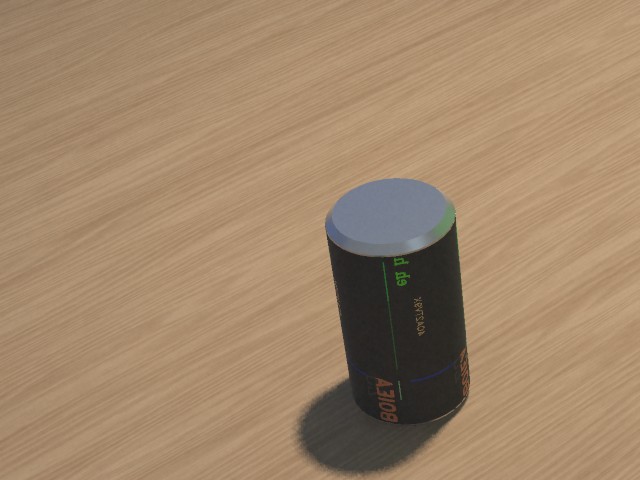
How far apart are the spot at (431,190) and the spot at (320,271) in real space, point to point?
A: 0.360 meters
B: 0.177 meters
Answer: B
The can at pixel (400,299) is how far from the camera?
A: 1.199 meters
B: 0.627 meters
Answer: B
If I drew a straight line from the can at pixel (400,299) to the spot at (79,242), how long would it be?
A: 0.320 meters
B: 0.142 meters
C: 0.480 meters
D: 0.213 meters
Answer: A
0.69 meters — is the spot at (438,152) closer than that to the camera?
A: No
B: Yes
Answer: A
